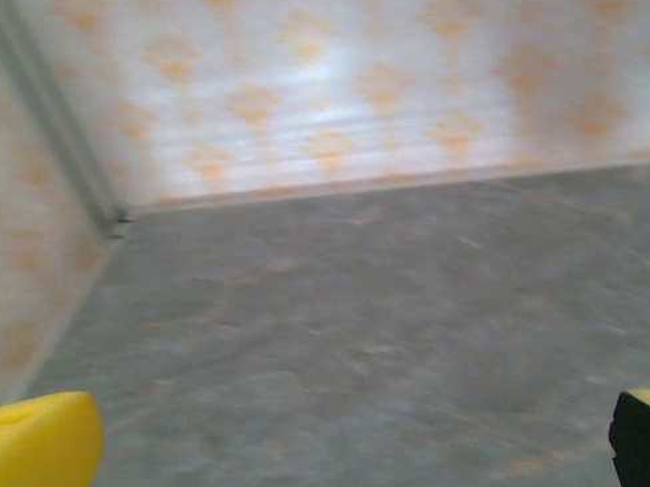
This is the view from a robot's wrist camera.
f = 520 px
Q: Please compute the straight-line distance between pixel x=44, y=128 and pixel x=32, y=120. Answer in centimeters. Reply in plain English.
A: The distance separating pixel x=44, y=128 and pixel x=32, y=120 is roughly 1.4 cm.
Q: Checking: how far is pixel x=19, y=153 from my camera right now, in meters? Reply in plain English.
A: The distance between the lens and pixel x=19, y=153 is 0.547 m.
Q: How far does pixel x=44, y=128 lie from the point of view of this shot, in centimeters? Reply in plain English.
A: The z-distance from the camera to pixel x=44, y=128 is 57.1 cm.
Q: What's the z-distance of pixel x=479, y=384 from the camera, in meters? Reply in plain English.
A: Pixel x=479, y=384 has a depth from the camera of 0.357 m.
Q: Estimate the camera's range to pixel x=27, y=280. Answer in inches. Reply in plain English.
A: From where the picture was taken, pixel x=27, y=280 is about 21.5 in away.
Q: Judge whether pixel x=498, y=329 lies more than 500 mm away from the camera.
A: Nope
